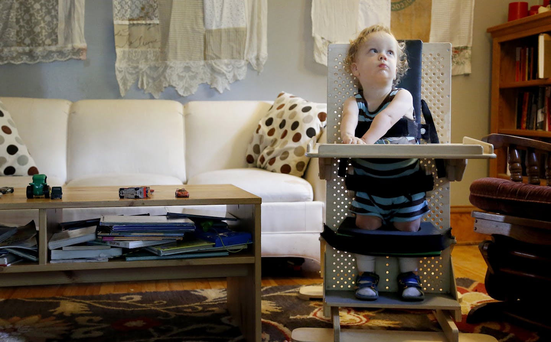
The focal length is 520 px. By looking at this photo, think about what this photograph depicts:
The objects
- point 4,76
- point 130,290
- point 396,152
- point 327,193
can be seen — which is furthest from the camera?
point 4,76

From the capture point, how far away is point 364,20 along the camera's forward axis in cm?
316

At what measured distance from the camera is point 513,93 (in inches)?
126

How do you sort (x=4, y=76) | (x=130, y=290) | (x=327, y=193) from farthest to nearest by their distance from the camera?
(x=4, y=76)
(x=130, y=290)
(x=327, y=193)

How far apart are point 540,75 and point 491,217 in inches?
57.2

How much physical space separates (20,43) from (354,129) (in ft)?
7.15

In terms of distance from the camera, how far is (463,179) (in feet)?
11.0

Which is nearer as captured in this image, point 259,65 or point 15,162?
point 15,162

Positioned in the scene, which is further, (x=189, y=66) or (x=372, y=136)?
(x=189, y=66)

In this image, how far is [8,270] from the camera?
1.37 m

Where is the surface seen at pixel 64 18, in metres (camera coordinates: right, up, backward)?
(-1.17, 0.85, -2.91)

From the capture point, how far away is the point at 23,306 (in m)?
1.89

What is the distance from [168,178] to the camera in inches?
97.4

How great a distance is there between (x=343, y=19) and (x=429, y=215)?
1.78 metres

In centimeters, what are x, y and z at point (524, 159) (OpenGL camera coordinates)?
(139, 7, -292)

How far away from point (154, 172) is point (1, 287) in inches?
34.8

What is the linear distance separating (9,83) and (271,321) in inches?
83.4

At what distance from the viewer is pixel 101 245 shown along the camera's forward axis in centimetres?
146

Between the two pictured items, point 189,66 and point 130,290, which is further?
point 189,66

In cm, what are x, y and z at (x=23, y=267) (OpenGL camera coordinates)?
(-67, -26, -138)

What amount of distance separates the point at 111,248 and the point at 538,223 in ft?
4.11

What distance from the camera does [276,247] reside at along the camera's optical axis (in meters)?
2.30

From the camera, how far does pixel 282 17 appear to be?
10.3ft
